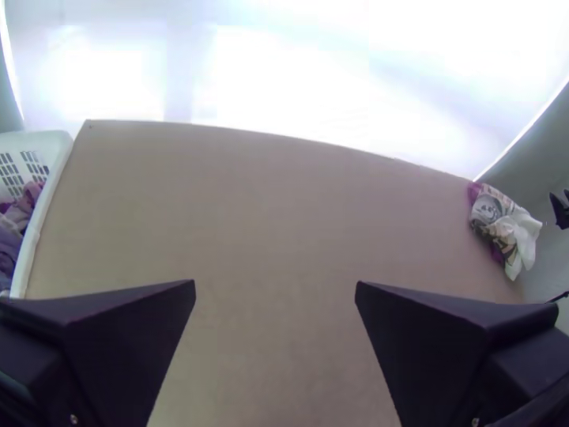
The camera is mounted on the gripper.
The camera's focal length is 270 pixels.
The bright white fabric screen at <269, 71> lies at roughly 67.2 cm from the camera.
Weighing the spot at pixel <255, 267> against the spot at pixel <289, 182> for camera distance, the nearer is the spot at pixel <255, 267>.
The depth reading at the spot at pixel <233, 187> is 45.8 cm.
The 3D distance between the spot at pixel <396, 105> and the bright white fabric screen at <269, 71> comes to 41.8 cm.
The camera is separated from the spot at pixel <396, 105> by 78.3 cm.
